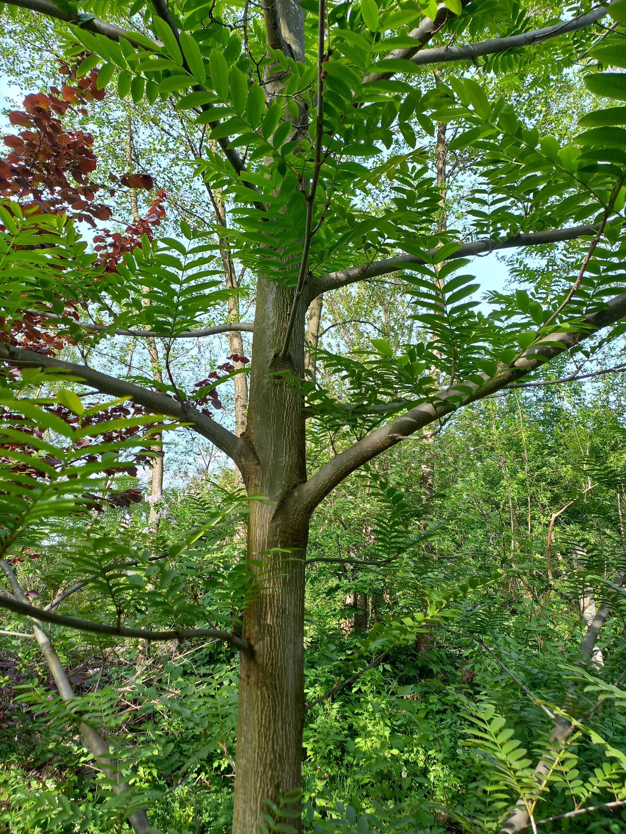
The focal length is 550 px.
- What does the green leaflet at <219, 73> measure across, in metres?
= 0.03
- How much distance separates the camera from the green leaflet at <219, 73>, in metres?
= 0.92
